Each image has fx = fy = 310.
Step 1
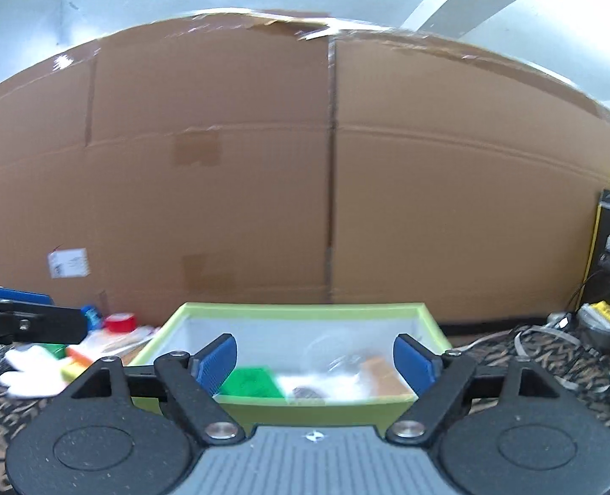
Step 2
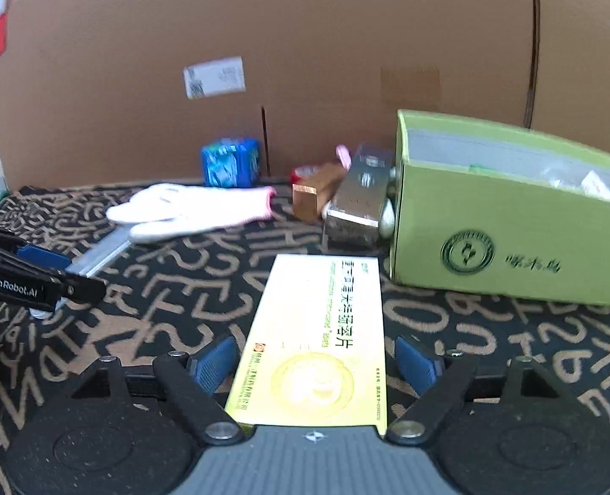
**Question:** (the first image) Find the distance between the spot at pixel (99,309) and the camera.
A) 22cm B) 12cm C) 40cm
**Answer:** C

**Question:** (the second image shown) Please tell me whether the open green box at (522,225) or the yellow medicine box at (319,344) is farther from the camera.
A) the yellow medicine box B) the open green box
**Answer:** B

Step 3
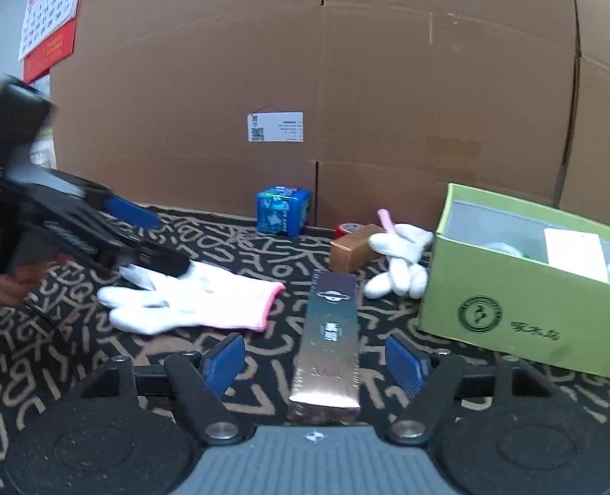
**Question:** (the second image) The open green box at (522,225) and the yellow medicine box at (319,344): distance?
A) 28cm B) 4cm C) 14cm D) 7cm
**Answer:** C

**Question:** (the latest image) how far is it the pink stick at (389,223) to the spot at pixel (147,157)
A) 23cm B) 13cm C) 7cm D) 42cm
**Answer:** D

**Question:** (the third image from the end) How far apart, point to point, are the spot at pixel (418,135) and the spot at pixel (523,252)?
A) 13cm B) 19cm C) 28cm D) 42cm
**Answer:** C

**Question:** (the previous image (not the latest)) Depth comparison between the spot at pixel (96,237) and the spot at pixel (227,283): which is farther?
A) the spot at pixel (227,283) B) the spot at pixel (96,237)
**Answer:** B

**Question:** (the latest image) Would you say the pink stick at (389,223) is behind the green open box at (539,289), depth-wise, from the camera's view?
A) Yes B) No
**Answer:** A

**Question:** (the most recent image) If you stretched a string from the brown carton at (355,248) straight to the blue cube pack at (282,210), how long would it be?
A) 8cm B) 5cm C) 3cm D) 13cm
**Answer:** D

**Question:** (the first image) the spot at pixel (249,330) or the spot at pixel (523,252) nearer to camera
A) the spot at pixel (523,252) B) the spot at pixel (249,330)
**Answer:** B

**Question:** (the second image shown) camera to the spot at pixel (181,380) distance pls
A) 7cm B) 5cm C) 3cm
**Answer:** A

